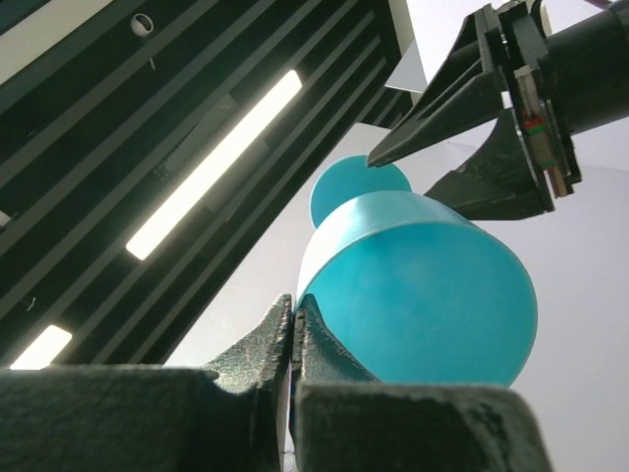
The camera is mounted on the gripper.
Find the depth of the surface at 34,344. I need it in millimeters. The surface at 34,344 sits about 1435 mm away.
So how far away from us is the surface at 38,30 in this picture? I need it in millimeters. It's 1227 mm away.
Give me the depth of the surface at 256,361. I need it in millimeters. It's roughly 84 mm from the lens.
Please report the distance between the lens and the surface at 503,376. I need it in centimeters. 13.6 cm or so.
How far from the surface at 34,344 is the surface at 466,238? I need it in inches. Estimated: 68.2 in.
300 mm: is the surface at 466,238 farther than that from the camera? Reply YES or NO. NO.
